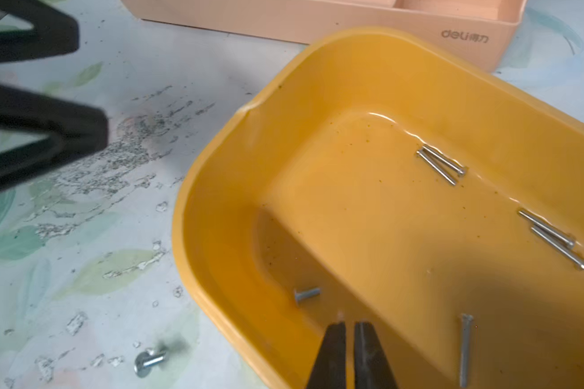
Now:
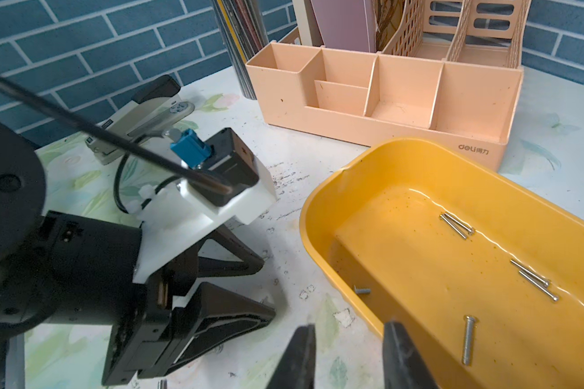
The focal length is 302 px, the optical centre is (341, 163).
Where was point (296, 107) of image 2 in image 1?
out of view
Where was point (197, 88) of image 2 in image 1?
out of view
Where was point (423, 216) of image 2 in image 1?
[390, 154]
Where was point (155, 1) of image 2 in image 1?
out of view
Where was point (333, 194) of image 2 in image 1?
[238, 155]
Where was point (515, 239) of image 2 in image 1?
[529, 182]
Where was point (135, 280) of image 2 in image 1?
moved
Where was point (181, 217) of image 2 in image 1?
moved
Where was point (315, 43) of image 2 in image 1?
out of view
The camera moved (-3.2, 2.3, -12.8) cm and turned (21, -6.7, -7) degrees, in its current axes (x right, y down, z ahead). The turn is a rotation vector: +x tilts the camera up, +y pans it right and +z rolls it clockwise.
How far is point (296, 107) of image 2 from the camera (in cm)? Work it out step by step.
In image 1: out of view, so can't triangulate
Estimated depth ≈ 41.2 cm
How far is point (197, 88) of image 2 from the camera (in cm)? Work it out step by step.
In image 1: out of view, so can't triangulate
Estimated depth ≈ 57.3 cm
